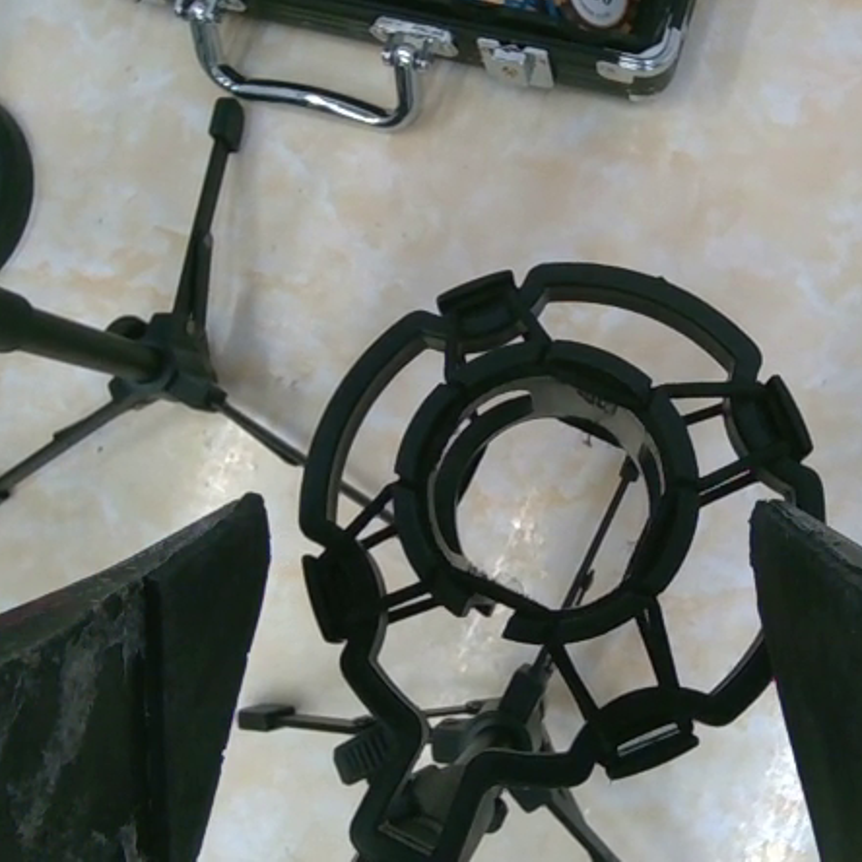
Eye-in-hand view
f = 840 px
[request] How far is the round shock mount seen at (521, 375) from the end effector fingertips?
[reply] 1.2 inches
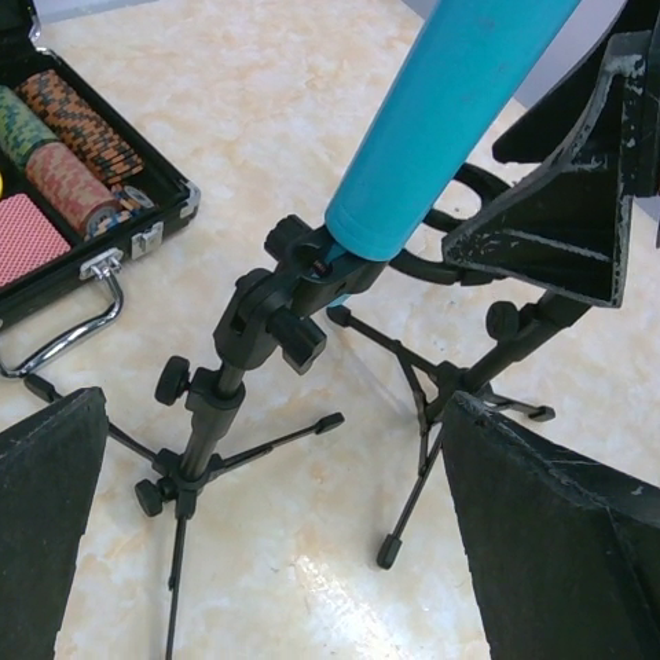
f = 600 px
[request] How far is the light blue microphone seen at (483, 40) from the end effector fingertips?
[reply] 4.4 inches
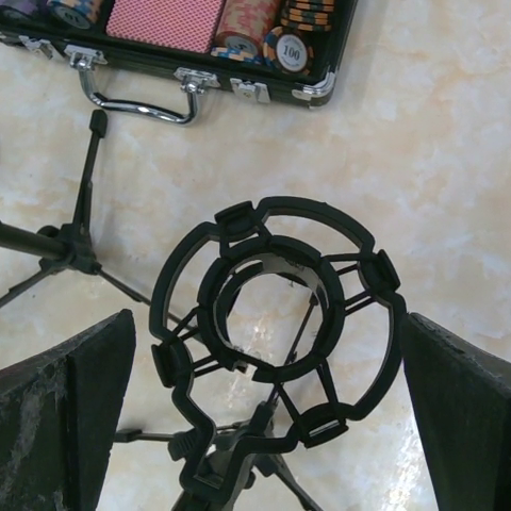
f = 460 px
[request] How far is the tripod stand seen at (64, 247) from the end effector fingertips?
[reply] 9.0 inches
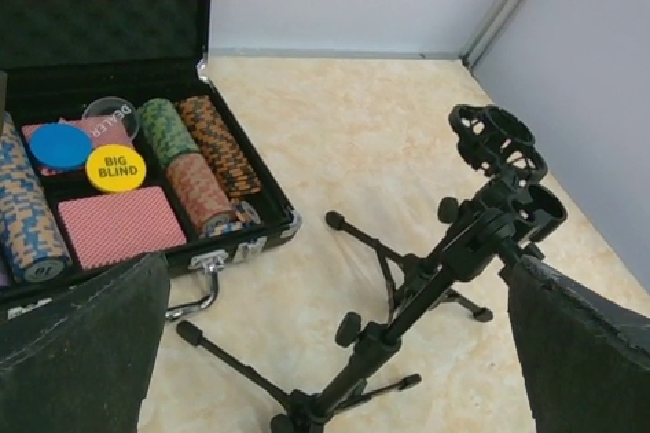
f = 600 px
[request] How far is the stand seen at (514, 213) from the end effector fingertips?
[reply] 6.6 inches
